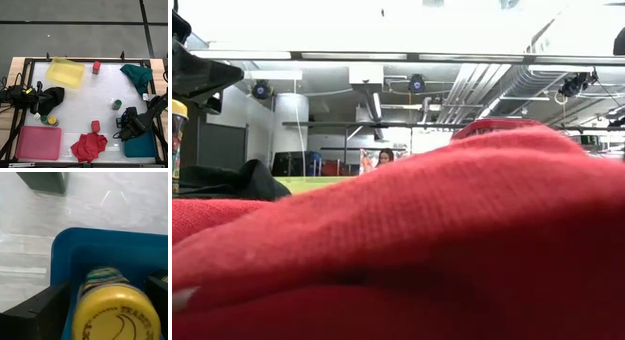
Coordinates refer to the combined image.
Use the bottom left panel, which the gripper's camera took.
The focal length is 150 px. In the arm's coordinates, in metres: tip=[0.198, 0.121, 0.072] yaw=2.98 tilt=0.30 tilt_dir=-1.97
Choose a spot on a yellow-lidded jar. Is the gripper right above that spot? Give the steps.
Yellow-lidded jar: pixel (115, 312)
Going straight down, the gripper lands at: (110, 282)
Offset right in the image ~ -0.004 m
Offset up in the image ~ -0.004 m
Image right, in the arm's axes = (cos(yaw), sin(yaw)) = (cos(2.98), sin(2.98)) = (-0.987, 0.161)
Image up, in the arm's axes = (-sin(yaw), cos(yaw)) = (-0.161, -0.987)
Move = offset right * image right + offset up * image up = -0.004 * (-0.987, 0.161) + (-0.004) * (-0.161, -0.987) = (0.005, 0.003) m
New position = tip + move = (0.198, 0.121) + (0.005, 0.003) = (0.203, 0.124) m
Length of the move = sqrt(0.005**2 + 0.003**2) = 0.006 m
Lined up (within 0.02 m)? 0.006 < 0.02, so yes
